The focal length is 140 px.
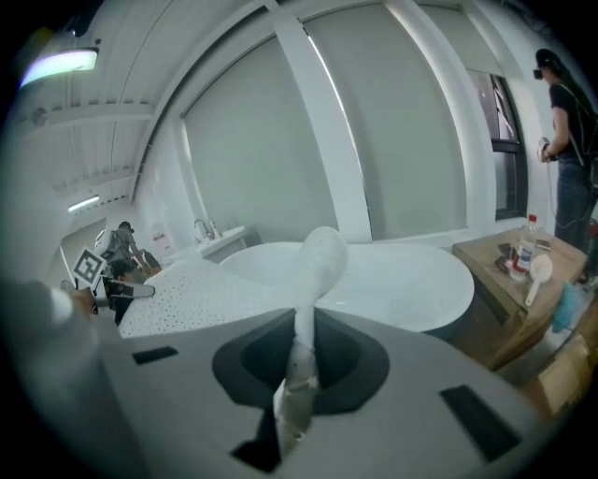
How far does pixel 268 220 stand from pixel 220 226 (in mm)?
734

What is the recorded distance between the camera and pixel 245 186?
1247mm

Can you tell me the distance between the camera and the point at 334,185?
0.841 meters

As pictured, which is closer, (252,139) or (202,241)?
(252,139)

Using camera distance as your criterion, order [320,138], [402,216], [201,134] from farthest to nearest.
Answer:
[201,134] > [402,216] > [320,138]

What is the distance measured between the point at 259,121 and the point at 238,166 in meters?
0.459

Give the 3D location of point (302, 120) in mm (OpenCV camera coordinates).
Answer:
(-9, -886, 863)

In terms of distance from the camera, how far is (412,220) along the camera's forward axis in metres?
0.876

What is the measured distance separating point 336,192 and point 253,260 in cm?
73.8

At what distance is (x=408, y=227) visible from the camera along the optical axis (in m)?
0.904

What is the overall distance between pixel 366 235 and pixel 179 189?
2.161 m

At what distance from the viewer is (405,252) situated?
703mm

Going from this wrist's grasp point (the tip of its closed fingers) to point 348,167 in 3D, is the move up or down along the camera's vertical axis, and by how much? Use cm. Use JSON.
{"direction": "up", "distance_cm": 48.5}

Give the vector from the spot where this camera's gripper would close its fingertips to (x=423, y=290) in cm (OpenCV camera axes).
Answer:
(62.7, 20.9, 46.7)

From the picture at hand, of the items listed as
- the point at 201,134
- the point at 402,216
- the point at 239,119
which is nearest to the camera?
the point at 402,216

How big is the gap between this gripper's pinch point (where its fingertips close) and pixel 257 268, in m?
0.931

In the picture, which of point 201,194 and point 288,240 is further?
point 201,194

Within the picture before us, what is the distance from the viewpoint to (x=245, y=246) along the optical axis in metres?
1.270

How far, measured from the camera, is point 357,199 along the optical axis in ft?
2.695

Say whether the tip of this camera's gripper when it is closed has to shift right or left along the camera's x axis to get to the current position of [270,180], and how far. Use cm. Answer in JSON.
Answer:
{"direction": "left", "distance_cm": 27.4}

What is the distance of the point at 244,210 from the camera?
135.5cm

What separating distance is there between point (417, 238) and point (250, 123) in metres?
1.659

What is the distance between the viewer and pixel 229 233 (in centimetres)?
120.6

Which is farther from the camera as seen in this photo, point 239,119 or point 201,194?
point 201,194

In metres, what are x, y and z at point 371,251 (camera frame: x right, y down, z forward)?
(0.418, 0.071, 0.817)

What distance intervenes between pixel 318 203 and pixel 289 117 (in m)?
0.721

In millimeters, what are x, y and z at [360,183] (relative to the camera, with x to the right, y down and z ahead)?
(341, -335, 782)
